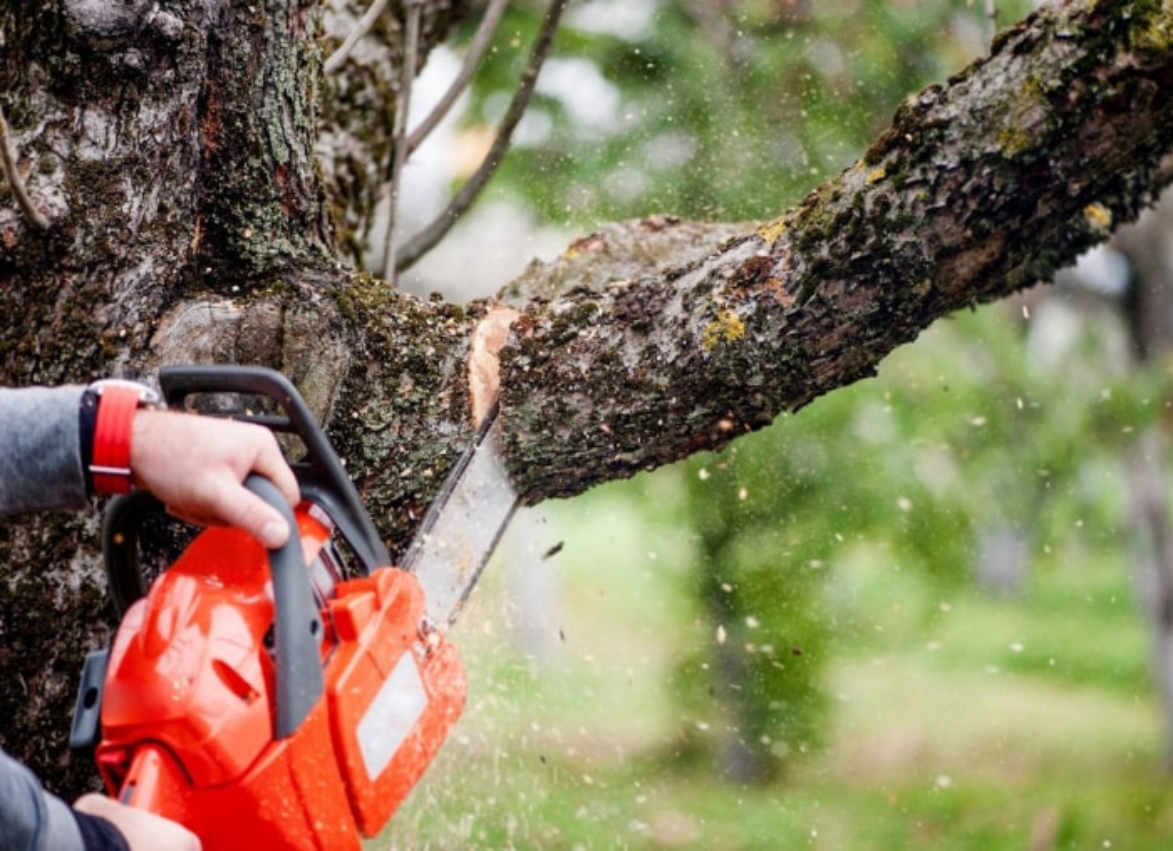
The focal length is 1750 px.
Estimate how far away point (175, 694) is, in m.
0.903
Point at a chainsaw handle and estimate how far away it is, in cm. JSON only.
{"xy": [292, 622], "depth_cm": 92.6}
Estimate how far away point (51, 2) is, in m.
1.055
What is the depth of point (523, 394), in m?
1.141
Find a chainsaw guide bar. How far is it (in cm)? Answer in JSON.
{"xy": [463, 525], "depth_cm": 115.8}
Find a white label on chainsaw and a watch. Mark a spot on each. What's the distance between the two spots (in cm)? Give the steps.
White label on chainsaw: at (391, 716), depth ≈ 99.5 cm
Watch: at (113, 431), depth ≈ 91.3 cm
Offset in the image plane ≈ 21.1 cm
Depth offset = 99.5 − 91.3 = 8.2 cm
Total distance = √(offset in the image plane² + depth offset²) = √(21.1² + 8.2²) = 22.6 cm
